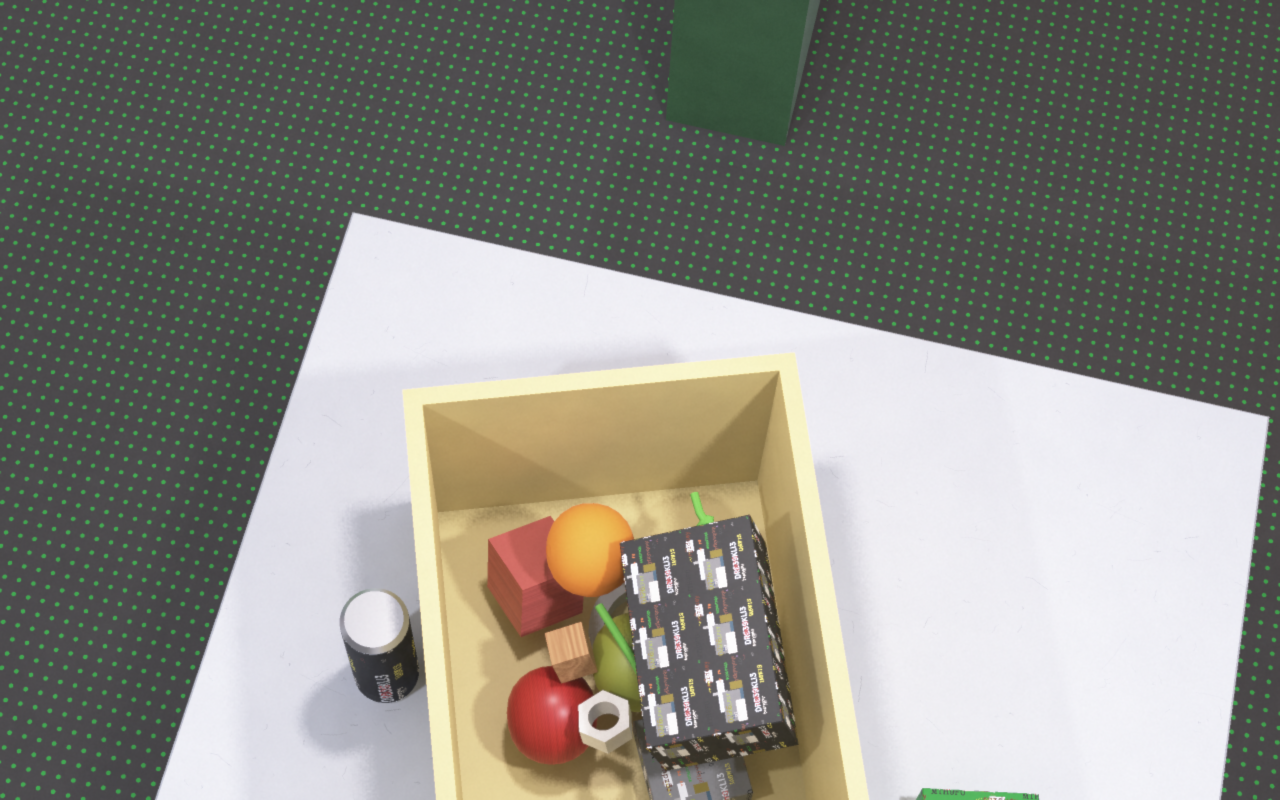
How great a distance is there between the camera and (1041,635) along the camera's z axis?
72.19 inches

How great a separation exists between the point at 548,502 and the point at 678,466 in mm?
119

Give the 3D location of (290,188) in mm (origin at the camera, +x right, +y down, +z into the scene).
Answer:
(-441, -267, 2789)

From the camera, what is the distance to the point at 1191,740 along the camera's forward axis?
1800mm

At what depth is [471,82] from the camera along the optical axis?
2862mm

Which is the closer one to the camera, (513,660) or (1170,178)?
(513,660)

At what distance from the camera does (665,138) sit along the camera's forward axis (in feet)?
9.303

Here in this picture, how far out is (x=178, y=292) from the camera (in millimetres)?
2722

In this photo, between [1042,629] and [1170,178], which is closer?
[1042,629]

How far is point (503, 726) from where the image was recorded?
1784 millimetres

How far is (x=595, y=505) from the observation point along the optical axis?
5.631 feet

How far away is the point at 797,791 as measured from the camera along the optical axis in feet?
5.804

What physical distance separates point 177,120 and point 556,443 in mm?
1251

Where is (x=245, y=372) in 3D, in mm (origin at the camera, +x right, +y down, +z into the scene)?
(-478, -33, 2679)

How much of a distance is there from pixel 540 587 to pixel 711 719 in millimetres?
211

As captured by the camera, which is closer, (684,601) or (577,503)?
(684,601)

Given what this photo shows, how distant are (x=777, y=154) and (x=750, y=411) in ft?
3.717
